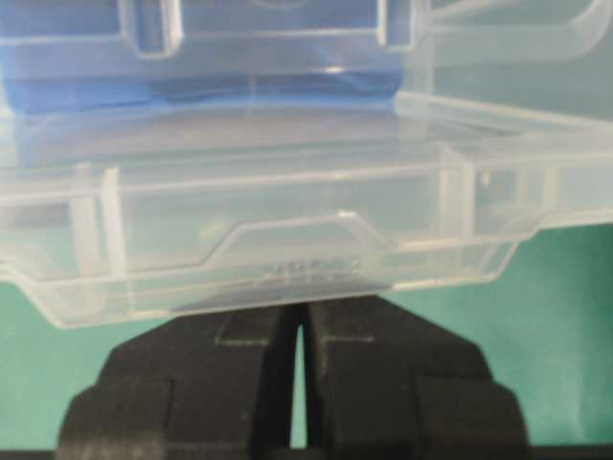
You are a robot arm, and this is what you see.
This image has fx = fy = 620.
### Estimate the distance between the camera and the point at (x=52, y=387). Report lengths in cm.
29.2 centimetres

### Say which is nearer to the lens: the point at (x=92, y=366) or the point at (x=599, y=404).
the point at (x=92, y=366)

### Give the depth of the point at (x=504, y=298) relative to the camera. Report lengths in cm.
33.1 centimetres

### how far the point at (x=532, y=392) from the point at (x=54, y=356)
Report lengths in cm.
25.3 centimetres

### whats closer to the camera the point at (x=532, y=392) or the point at (x=54, y=356)
the point at (x=54, y=356)

### Find out if the point at (x=18, y=384) is farther than 50 centimetres from the camera
nope

